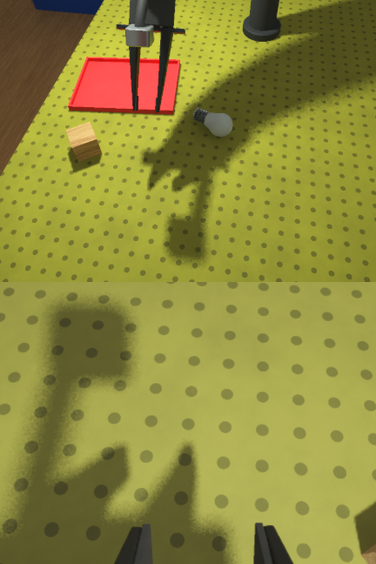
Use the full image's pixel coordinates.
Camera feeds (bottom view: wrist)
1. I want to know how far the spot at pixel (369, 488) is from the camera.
I'd estimate 24.0 centimeters.
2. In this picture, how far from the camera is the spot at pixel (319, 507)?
That's 23.5 centimeters.
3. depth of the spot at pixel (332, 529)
23.0 centimeters.
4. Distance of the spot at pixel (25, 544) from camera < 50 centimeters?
Yes.
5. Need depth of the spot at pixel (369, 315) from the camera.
I'd estimate 29.3 centimeters.
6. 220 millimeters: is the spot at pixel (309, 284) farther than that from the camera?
Yes.
